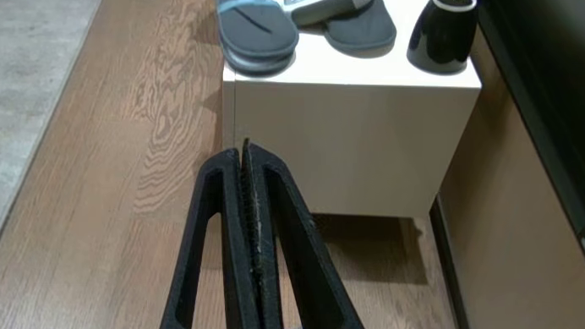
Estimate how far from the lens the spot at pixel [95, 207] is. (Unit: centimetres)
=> 113.6 cm
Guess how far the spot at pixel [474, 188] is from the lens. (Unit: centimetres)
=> 102.3 cm
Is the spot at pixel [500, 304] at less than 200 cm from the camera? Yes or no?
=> yes
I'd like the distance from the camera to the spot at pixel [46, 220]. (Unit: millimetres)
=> 1094 mm
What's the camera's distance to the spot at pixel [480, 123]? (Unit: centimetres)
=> 101.7 cm
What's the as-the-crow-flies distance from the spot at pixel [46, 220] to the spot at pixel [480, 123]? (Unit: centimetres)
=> 86.5 cm
